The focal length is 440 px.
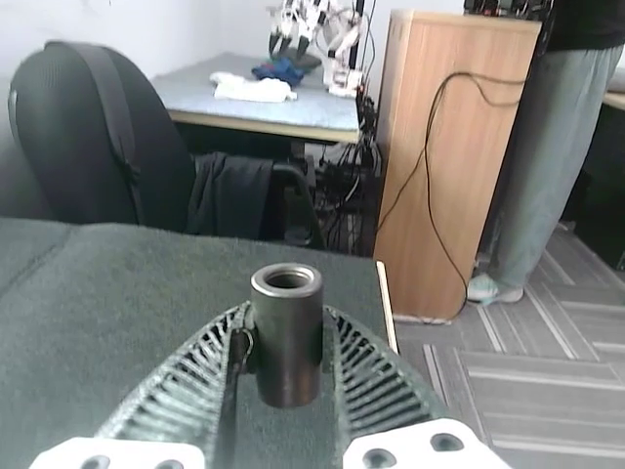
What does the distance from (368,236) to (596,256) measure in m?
1.00

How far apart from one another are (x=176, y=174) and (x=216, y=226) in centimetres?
11.3

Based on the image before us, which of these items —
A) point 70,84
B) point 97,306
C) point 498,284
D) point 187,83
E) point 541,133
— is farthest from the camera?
point 498,284

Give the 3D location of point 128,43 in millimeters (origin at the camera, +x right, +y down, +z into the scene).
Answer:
(-379, -386, 934)

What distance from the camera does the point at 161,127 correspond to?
0.64m

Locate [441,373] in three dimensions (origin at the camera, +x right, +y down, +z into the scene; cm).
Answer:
(32.3, 35.5, 108.3)

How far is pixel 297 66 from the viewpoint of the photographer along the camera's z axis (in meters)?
1.12

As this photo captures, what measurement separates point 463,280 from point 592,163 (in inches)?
38.78

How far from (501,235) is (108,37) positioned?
1099 millimetres

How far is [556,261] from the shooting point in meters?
1.59

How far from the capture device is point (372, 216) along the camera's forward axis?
117.2cm

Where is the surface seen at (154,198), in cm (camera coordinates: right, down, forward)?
(-21.0, -3.9, 60.5)

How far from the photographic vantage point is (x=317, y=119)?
0.81 m

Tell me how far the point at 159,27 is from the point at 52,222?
80.4cm

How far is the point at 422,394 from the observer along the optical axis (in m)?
0.09

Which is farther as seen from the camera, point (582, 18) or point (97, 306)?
point (582, 18)

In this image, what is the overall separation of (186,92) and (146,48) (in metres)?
0.24

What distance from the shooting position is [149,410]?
0.09m

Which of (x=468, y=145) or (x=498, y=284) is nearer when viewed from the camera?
(x=468, y=145)

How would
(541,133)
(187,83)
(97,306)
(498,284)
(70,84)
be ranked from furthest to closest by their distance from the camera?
(498,284) → (541,133) → (187,83) → (70,84) → (97,306)

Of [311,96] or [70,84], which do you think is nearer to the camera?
[70,84]

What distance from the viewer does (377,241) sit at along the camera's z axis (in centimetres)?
114.9

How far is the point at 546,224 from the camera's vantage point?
119.6 centimetres
